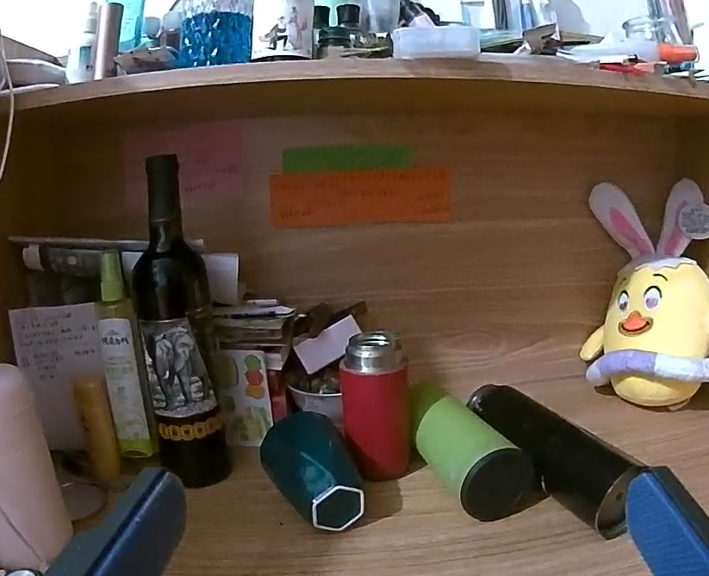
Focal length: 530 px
| viewer distance to the yellow plush chick seen at 661,333 | 19.6 inches. |
| depth at the red flask seen at 374,406 | 17.2 inches. |
| estimated depth of the dark teal cup seen at 312,471 | 15.0 inches. |
| point-to-point distance the dark teal cup seen at 312,471–the green cup seen at 467,454 | 4.7 inches. |
| range to the black cup seen at 553,458 | 14.8 inches. |
| range to the wine bottle seen at 174,325 | 16.4 inches. |
